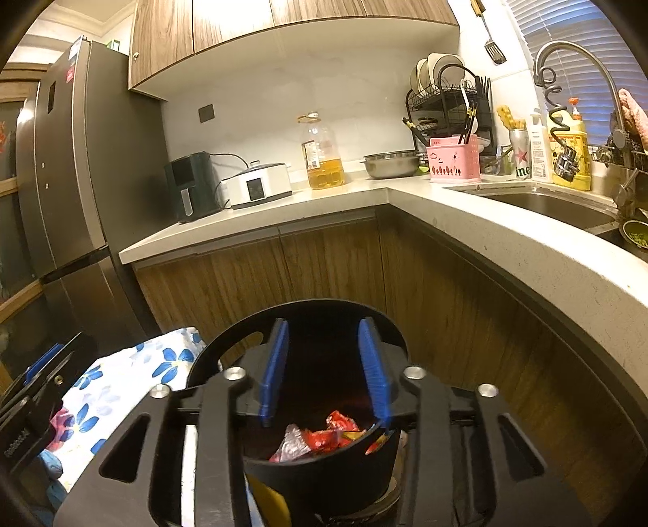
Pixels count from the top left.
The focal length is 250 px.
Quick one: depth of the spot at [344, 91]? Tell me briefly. 105.0 centimeters, roughly.
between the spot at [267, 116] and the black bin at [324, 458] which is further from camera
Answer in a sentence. The spot at [267, 116] is deeper.
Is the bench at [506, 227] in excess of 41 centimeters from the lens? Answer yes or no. no
